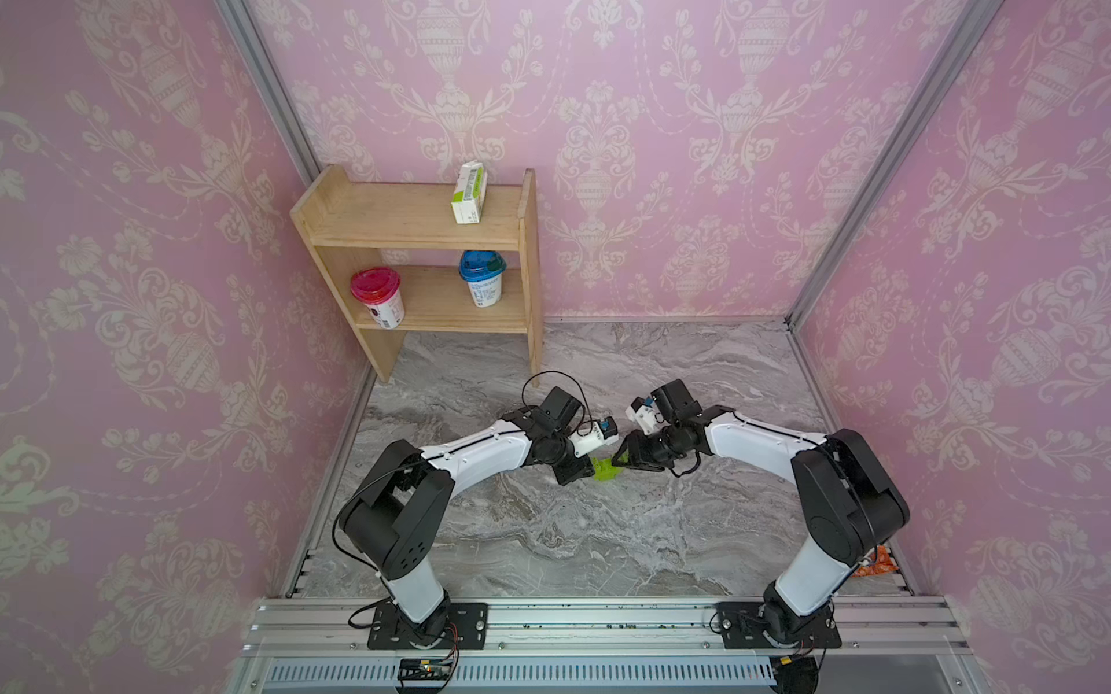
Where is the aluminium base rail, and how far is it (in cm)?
(589, 646), 74.6 cm
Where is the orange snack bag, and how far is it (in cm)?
(880, 567), 80.1 cm
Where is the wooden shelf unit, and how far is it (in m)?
(392, 275), 0.867 m
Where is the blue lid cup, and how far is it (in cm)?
(484, 277), 88.1 cm
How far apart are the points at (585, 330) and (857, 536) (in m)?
0.840
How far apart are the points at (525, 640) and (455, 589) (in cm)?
15.7
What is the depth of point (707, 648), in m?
0.731
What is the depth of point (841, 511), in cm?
47.1
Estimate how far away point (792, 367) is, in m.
1.126
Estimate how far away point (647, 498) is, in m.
0.903
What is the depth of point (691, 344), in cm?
117.8
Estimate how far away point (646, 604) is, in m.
0.786
